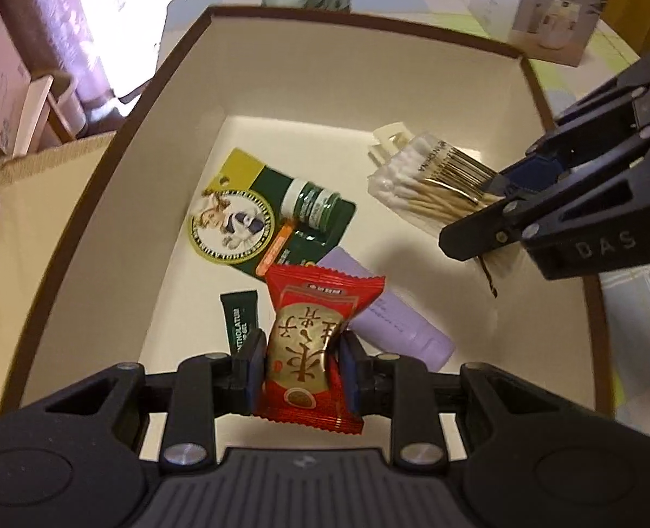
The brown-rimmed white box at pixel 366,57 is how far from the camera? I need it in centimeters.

The depth is 28.3 cm.

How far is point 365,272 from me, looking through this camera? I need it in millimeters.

That's 280 mm.

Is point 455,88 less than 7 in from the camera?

no

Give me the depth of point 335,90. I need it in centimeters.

Somewhere near 31.6 cm.

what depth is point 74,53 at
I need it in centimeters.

Depth: 117.5 cm.

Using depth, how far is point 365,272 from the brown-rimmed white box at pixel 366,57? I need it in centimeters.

It's about 16.5 cm.

